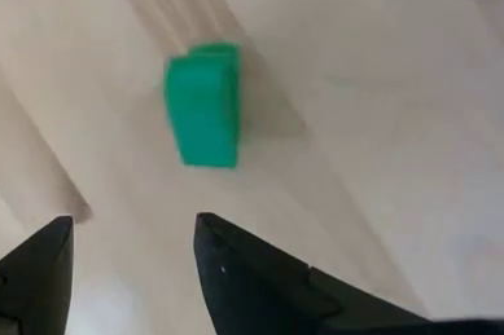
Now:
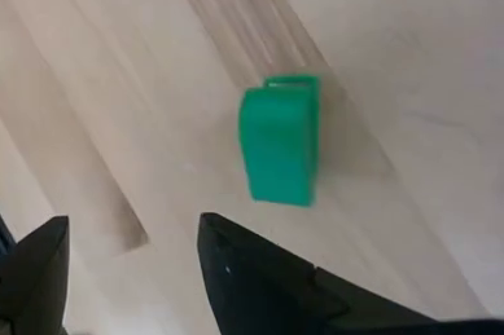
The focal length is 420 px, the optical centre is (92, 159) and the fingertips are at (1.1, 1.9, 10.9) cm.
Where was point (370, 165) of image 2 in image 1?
[288, 126]
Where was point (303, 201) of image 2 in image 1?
[230, 163]
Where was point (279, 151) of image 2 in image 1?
[204, 116]
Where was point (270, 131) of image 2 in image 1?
[195, 98]
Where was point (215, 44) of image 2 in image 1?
[140, 15]
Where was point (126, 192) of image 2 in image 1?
[67, 167]
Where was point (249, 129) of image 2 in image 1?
[176, 98]
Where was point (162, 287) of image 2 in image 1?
[109, 260]
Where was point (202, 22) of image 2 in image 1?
out of view
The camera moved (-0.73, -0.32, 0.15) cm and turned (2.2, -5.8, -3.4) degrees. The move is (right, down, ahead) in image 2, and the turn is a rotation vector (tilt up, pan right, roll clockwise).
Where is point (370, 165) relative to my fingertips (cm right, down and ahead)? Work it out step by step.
Match in image 1: (288, 126)
Lens distortion: small
Without the rotation = (288, 126) rotated by (-2.2, 5.8, 3.4) degrees = (343, 154)
Disparity in x = 343 - 370 = -27 px
Pixels from centre = 343 - 92 = 251 px
Depth = (focal length · move right - pixels from centre · move ahead) / disparity = (420 · (-0.73) - 251 · 0.15) / (-27) = (-306.6 - 37.65) / (-27) = -344.25 / (-27) = 12.8 cm
Right of the camera = (x - centre x) · depth / focal length = (370 - 92) · 12.8 / 420 = 8.5 cm
Down from the camera = (y - centre y) · depth / focal length = (165 - 159) · 12.8 / 420 = 0.2 cm
From the fingertips = (right, down, depth) - fingertips = (8.5, 0.2, 12.8) - (1.1, 1.9, 10.9) = (7.4, -1.7, 1.9) cm
Between the fingers? no
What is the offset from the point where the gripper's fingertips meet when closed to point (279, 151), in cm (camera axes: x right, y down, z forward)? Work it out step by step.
Match in image 1: (204, 116)
Lens distortion: small
Without the rotation = (204, 116) rotated by (-2.2, 5.8, 3.4) degrees = (253, 139)
Disparity in x = 253 - 279 = -26 px
Pixels from centre = 253 - 92 = 161 px
Depth = (focal length · move right - pixels from centre · move ahead) / disparity = (420 · (-0.73) - 161 · 0.15) / (-26) = (-306.6 - 24.15) / (-26) = -330.75 / (-26) = 12.7 cm
Right of the camera = (x - centre x) · depth / focal length = (279 - 92) · 12.7 / 420 = 5.7 cm
Down from the camera = (y - centre y) · depth / focal length = (151 - 159) · 12.7 / 420 = -0.2 cm
From the fingertips = (right, down, depth) - fingertips = (5.7, -0.2, 12.7) - (1.1, 1.9, 10.9) = (4.6, -2.1, 1.8) cm
Between the fingers? no
